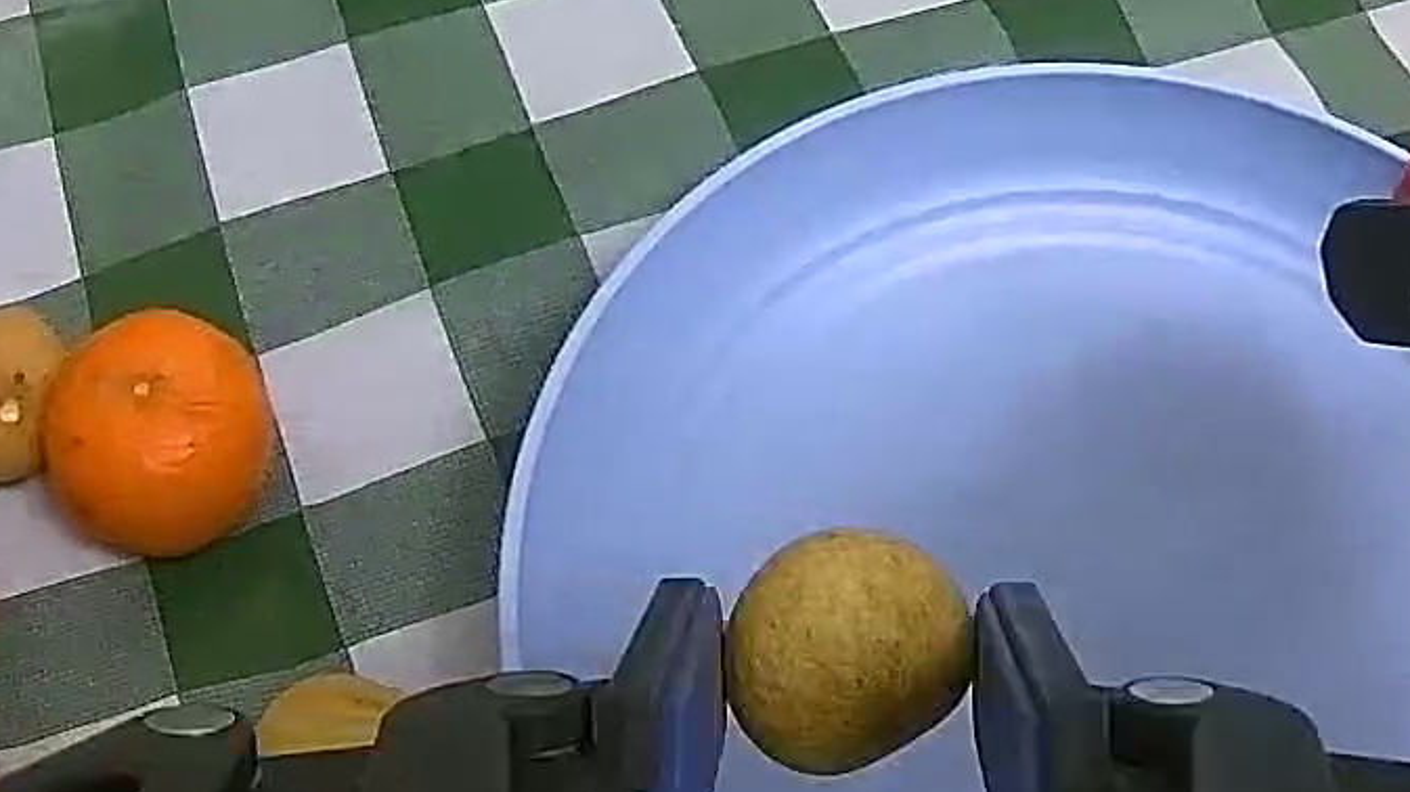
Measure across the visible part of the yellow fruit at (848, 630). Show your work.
True size ≈ 2.3 cm
Edges: (848, 531), (848, 770)
Size in pixels = 770 - 531 = 239 px
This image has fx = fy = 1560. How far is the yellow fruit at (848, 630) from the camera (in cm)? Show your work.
Distance from the camera = focal length × true size / size in pixels = 1560 × 2.3 / 239 = 15.0 cm
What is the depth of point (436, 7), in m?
0.29
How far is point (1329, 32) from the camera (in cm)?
32.9
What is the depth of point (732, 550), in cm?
23.2
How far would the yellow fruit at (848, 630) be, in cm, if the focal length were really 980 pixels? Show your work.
Distance from the camera = focal length × true size / size in pixels = 980 × 2.3 / 239 = 9.4 cm
